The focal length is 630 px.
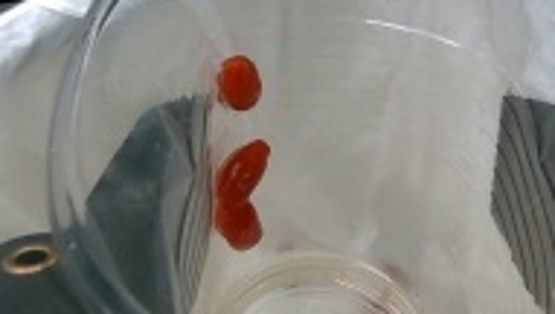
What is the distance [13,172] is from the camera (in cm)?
17.7

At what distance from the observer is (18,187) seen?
180mm

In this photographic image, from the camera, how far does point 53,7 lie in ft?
0.55

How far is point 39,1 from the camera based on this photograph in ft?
0.55
